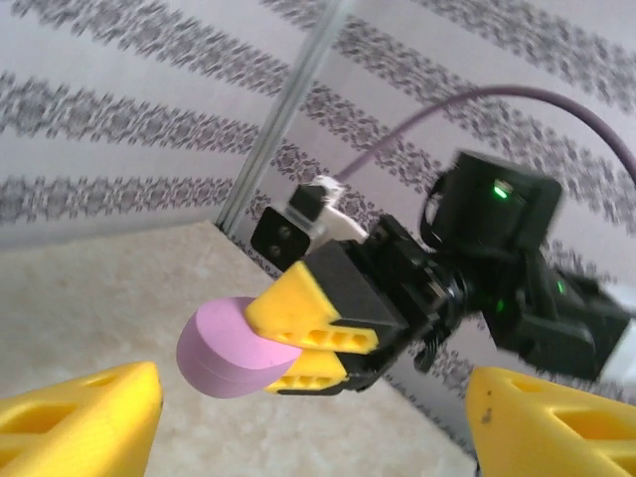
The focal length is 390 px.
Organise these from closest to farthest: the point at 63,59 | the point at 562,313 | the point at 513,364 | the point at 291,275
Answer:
the point at 291,275
the point at 562,313
the point at 63,59
the point at 513,364

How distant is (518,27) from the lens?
615mm

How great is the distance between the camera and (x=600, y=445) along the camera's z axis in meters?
0.060

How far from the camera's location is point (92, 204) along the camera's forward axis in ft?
2.029

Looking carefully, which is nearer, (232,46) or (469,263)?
(469,263)

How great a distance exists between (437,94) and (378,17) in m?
0.186

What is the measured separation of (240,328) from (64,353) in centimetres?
40.0

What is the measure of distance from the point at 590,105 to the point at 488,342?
0.418 meters

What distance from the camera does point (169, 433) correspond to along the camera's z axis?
44.2cm

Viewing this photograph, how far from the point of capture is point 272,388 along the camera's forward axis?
0.202m

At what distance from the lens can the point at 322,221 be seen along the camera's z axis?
26.6 centimetres

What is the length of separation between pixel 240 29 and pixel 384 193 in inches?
14.98

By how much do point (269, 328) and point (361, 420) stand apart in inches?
20.38

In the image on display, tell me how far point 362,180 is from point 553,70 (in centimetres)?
35.8

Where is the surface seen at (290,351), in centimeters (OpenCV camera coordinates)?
(-0.9, 4.9, 17.5)

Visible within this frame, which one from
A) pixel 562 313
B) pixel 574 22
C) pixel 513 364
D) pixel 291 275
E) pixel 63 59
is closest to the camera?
pixel 291 275

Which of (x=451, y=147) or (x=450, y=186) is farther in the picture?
(x=451, y=147)

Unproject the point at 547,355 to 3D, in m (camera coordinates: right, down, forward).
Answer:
(0.150, 0.072, 0.246)

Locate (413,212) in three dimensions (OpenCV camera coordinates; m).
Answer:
(0.193, -0.056, 0.737)

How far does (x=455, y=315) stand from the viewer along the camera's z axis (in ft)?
0.802

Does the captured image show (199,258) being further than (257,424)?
Yes

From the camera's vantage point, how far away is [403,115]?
720 mm

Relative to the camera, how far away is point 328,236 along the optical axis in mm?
268
